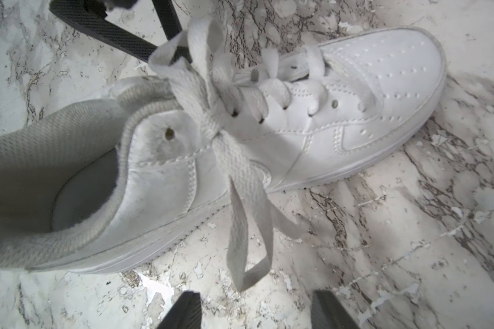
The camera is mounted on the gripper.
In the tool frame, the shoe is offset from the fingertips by 5.8 cm to the left, 2.5 cm up and 1.8 cm forward.
